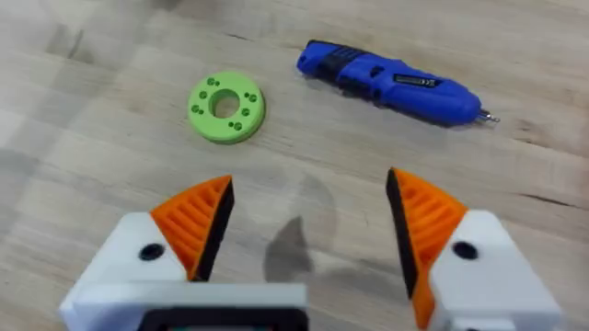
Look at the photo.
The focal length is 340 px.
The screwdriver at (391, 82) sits thirty-seven centimetres from the camera.
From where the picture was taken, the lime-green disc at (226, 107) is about forty-two centimetres away.
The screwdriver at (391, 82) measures five centimetres across.
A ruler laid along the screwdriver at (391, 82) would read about twenty-four centimetres.
